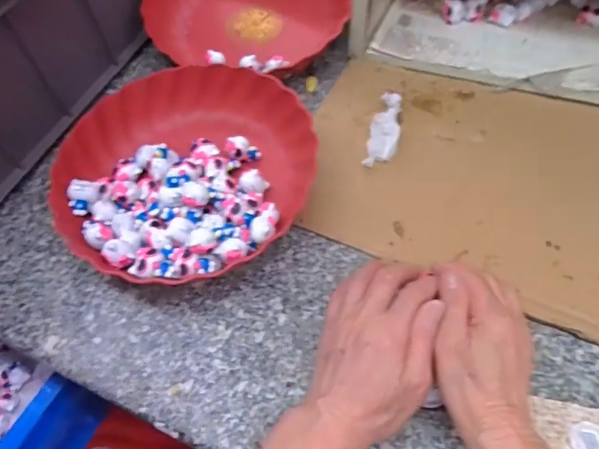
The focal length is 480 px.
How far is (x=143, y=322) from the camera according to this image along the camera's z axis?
0.412 meters

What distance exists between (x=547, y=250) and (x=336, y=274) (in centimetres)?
18.4

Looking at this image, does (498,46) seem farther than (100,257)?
Yes

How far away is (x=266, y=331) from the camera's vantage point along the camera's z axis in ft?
1.314

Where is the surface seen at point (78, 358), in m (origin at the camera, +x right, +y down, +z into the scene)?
(-0.184, 0.112, 0.398)

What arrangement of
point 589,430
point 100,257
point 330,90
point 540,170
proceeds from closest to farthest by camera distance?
point 589,430 → point 100,257 → point 540,170 → point 330,90

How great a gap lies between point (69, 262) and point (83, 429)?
0.788ft

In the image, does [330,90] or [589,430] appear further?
[330,90]

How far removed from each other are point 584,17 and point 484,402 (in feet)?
1.597

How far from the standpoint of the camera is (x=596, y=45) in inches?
20.93

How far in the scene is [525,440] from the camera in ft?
0.950

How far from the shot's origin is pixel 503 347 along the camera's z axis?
0.315 meters

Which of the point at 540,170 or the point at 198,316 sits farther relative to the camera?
the point at 540,170

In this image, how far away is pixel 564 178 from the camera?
1.529 ft

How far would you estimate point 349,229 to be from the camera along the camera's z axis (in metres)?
0.447

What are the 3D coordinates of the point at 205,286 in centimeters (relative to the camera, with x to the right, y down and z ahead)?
(-8.4, 5.6, 42.8)

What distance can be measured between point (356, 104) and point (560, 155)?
21.3cm

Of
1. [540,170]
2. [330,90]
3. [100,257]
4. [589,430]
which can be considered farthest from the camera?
[330,90]

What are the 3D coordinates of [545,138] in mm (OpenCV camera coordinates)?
(251, -88, 489)

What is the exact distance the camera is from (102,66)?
1.806ft

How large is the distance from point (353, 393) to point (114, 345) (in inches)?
8.32

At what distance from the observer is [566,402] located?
0.351 metres

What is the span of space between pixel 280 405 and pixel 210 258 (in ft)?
0.427
